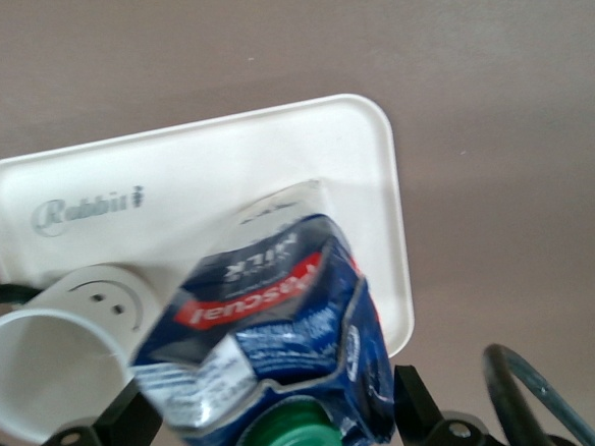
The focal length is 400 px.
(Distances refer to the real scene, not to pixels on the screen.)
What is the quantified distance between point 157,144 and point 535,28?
0.286 m

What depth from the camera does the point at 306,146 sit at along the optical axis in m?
0.290

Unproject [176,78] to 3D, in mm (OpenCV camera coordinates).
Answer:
(-85, -102, 280)

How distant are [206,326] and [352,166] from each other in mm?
203

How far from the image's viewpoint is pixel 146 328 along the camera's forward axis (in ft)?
0.918

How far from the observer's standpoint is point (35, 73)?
275mm

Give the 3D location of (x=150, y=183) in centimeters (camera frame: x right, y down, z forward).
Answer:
(-10.9, -2.9, 29.4)

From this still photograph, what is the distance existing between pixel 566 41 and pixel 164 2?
0.288 m

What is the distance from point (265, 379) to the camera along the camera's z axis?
0.111 meters

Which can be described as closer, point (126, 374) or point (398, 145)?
point (126, 374)

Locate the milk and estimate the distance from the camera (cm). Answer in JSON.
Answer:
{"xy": [276, 340], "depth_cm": 11.0}

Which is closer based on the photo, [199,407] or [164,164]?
[199,407]

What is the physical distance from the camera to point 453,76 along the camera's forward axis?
287mm

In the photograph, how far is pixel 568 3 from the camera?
278mm

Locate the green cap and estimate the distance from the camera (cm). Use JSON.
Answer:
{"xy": [289, 440], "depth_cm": 10.5}

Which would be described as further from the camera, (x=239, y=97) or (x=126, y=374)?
(x=239, y=97)

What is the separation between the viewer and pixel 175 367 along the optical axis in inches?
4.25

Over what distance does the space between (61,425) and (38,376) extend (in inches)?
1.51

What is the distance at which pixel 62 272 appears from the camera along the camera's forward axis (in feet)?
1.004
